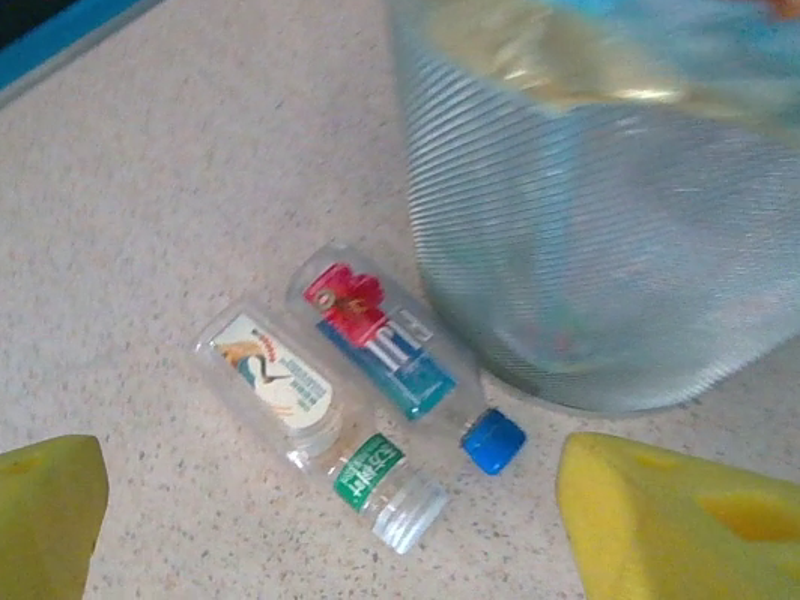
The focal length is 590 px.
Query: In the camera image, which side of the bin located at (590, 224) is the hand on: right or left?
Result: left
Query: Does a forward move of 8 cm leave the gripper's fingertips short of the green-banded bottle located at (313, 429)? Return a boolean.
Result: true
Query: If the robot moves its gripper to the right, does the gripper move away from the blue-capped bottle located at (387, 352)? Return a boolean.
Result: false
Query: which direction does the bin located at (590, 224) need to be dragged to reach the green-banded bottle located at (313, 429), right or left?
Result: left
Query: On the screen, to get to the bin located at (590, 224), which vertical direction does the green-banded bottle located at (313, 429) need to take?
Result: up
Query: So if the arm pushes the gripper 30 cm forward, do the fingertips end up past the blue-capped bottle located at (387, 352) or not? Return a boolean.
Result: true
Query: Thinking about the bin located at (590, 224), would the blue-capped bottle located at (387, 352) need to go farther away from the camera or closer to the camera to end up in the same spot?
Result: closer
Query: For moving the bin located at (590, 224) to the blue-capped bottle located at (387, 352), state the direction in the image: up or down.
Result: down
